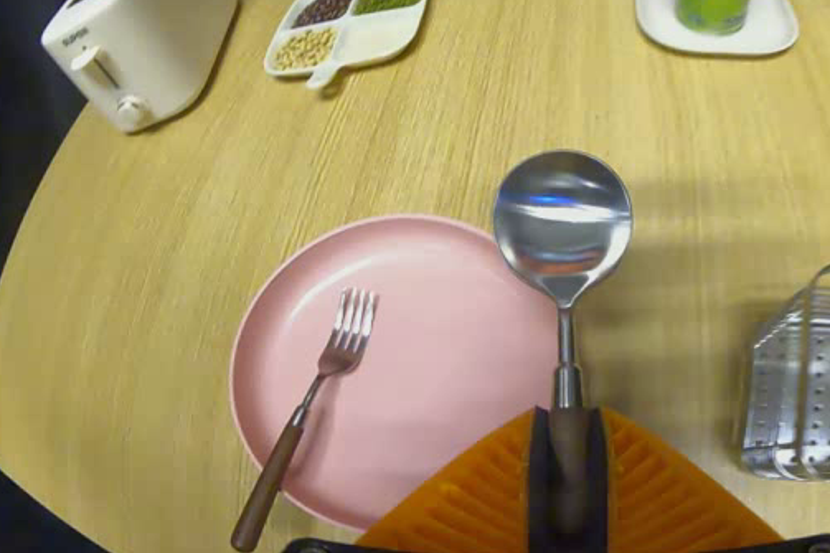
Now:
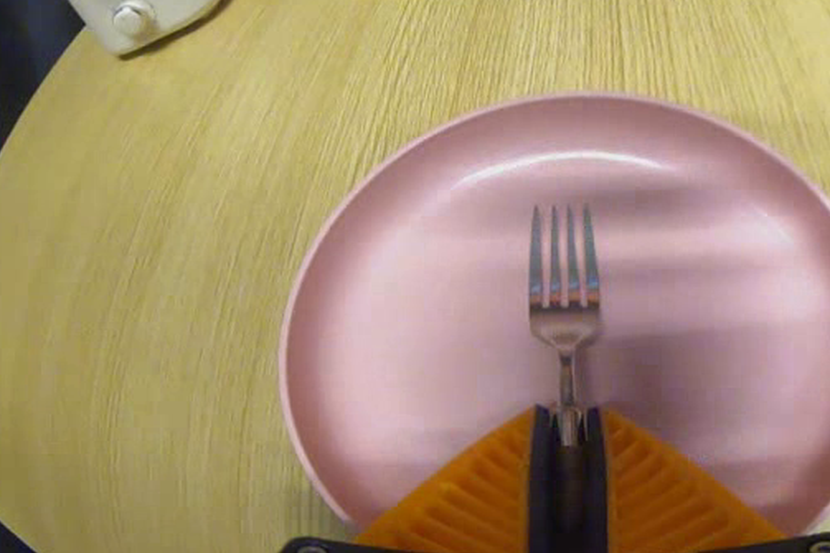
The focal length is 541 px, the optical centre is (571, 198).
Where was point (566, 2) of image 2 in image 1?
[441, 117]
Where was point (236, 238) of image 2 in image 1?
[211, 292]
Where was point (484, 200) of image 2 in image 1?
[353, 282]
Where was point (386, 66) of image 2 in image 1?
[310, 171]
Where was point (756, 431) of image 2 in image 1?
hidden
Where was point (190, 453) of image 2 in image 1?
[178, 430]
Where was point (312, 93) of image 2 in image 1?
[261, 188]
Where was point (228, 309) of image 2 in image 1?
[205, 339]
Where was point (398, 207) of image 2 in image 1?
[301, 285]
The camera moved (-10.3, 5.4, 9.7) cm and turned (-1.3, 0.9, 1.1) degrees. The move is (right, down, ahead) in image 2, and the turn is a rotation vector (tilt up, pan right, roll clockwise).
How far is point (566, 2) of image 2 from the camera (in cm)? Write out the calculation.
Match in image 1: (441, 117)
Lens distortion: too large to triangulate
Depth ≈ 29.7 cm
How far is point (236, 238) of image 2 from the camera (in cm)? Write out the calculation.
Match in image 1: (211, 292)
Lens distortion: too large to triangulate
Depth ≈ 22.3 cm
